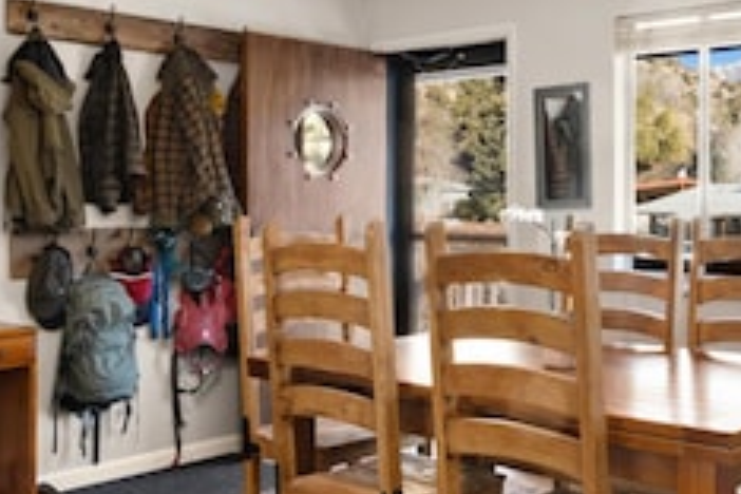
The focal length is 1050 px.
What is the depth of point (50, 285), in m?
4.227
